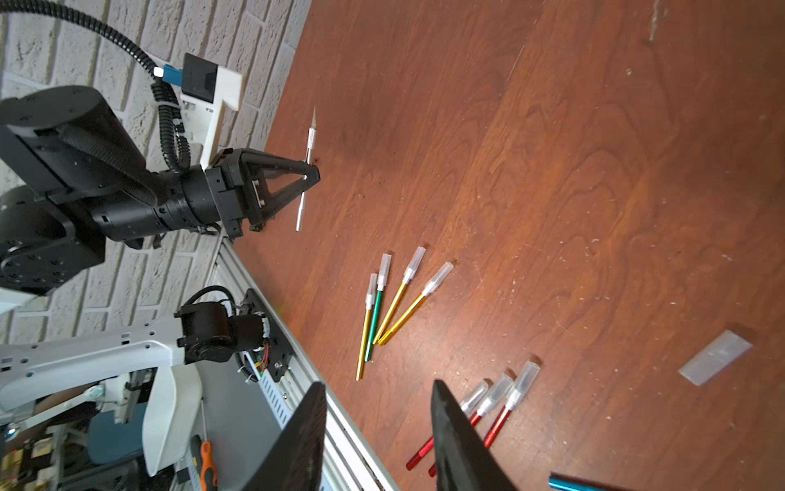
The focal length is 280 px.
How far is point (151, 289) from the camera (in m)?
0.69
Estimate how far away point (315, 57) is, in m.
0.56
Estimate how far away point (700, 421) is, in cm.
19.3
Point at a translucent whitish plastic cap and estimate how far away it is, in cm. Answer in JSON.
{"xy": [434, 282], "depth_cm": 32.5}
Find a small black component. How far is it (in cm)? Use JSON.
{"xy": [200, 70], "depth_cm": 24.5}
